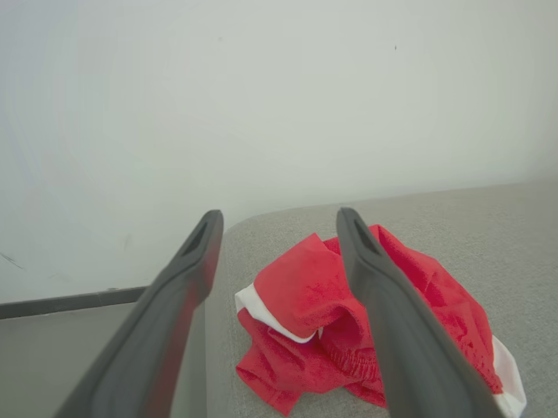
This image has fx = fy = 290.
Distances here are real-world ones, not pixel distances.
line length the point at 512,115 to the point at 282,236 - 69.5 cm
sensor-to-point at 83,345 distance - 63.2 cm
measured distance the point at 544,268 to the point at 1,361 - 100.2 cm
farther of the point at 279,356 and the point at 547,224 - The point at 547,224
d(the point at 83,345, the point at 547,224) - 91.8 cm
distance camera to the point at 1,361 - 58.6 cm
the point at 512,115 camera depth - 71.4 cm
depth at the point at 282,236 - 40.9 cm
